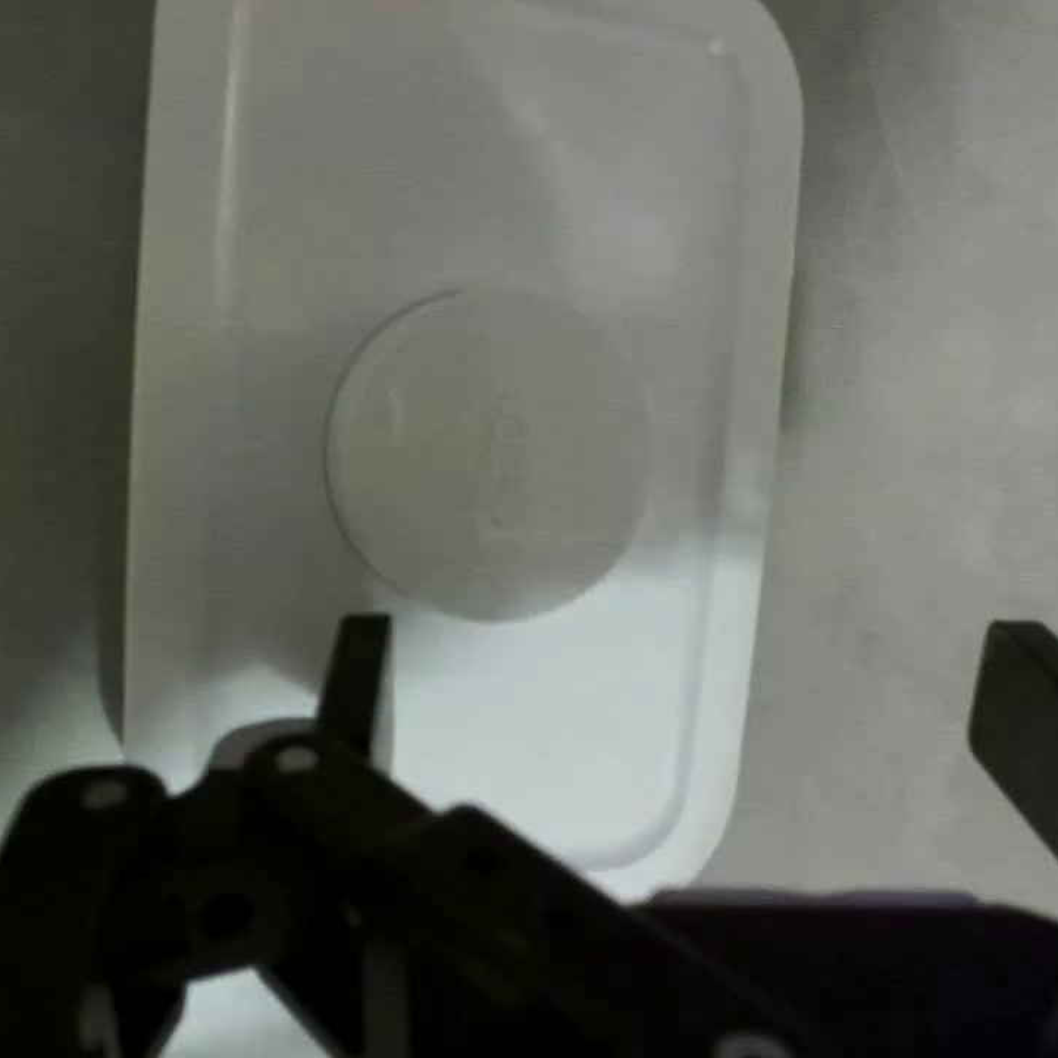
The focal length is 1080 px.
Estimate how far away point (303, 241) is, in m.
0.16
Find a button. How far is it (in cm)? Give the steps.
Position in the image: (492, 456)
Edges: (471, 618), (501, 291)
Apparent size = √((501 − 471)² + (618 − 291)²) = 328 px
Actual size ≈ 5.3 cm
Depth = focal length × actual size ÷ apparent size = 1080 × 5.3 ÷ 328 = 17.5 cm
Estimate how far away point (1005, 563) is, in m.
0.25
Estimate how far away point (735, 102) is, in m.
0.18
